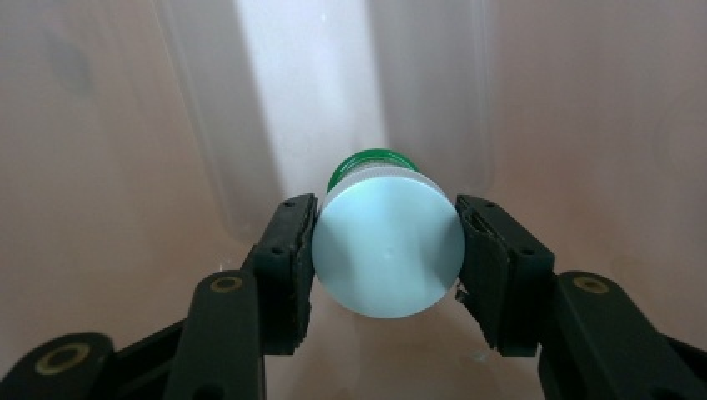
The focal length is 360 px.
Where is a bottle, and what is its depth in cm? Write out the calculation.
Pixel: (387, 249)
Endpoints: (318, 214), (462, 258)
Size in pixels = √((462 − 318)² + (258 − 214)²) = 151 px
True size ≈ 3.7 cm
Depth = focal length × true size ÷ size in pixels = 360 × 3.7 ÷ 151 = 8.8 cm
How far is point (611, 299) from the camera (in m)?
0.063
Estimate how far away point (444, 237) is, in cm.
8.8
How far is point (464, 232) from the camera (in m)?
0.089
